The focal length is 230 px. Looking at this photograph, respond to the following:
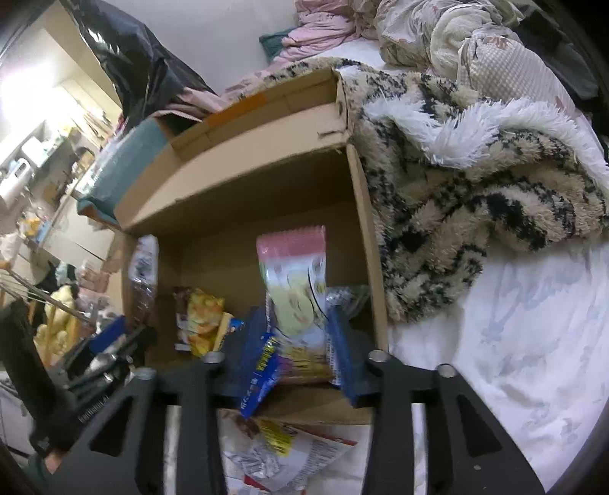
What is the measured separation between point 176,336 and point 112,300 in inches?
75.94

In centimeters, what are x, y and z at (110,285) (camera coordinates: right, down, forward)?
(-175.7, 30.2, 171.2)

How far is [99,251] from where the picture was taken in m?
1.92

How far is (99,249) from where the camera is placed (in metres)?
1.93

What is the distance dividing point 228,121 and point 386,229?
26.7 centimetres

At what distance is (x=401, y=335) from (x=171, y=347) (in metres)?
0.29

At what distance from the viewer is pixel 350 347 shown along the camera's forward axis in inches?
3.37

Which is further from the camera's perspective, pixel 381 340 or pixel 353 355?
pixel 381 340

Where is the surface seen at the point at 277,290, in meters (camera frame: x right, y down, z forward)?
(-0.010, 0.020, 0.126)

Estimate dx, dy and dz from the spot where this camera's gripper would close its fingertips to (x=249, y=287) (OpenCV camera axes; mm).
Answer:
(-54, 4, 143)

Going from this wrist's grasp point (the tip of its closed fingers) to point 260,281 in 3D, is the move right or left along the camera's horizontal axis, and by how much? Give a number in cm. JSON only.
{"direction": "left", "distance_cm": 4.1}

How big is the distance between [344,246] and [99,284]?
245.1 centimetres

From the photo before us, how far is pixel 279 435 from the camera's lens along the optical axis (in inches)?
6.09

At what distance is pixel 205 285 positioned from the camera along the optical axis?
30.4 cm

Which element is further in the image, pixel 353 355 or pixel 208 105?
pixel 208 105

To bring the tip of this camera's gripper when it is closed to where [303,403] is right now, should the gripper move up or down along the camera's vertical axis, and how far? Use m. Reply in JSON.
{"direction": "down", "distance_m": 0.080}

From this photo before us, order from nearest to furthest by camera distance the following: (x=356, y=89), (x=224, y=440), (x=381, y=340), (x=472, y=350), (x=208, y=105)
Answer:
(x=381, y=340) → (x=472, y=350) → (x=224, y=440) → (x=356, y=89) → (x=208, y=105)

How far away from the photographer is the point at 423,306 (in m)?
0.18

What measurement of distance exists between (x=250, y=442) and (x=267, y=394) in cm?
10.3

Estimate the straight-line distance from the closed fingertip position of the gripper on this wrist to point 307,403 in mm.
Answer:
84

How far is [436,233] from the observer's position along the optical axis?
0.18 meters

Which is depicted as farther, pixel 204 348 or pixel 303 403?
pixel 204 348

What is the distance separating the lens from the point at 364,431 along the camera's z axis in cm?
16.8

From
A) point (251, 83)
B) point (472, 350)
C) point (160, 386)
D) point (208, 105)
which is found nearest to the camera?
point (160, 386)

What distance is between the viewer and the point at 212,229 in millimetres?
283

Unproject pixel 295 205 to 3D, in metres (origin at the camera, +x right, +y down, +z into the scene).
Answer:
(0.000, -0.049, 0.237)

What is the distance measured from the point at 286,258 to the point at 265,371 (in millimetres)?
94
